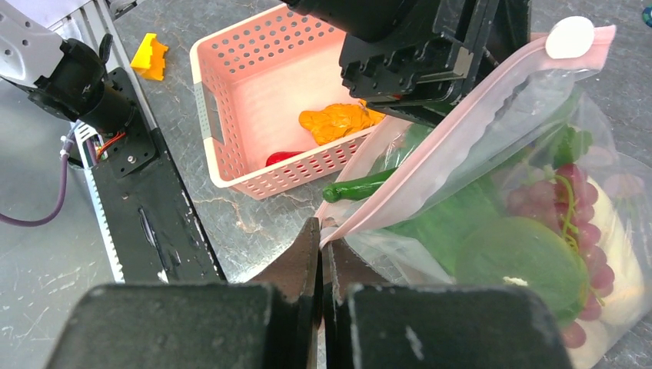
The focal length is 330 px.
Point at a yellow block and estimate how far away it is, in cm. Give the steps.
Pixel: (148, 63)
Opposite edges: (145, 78), (153, 33)
Apparent span = √((153 − 145)² + (78 − 33)²) = 46 px
Actual span ≈ 7.2 cm
Depth = focal length × actual span ÷ apparent span = 330 × 7.2 ÷ 46 = 51.7 cm
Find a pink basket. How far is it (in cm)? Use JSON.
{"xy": [265, 67], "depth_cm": 47.0}
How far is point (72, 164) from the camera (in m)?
0.504
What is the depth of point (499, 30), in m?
0.146
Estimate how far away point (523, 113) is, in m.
0.153
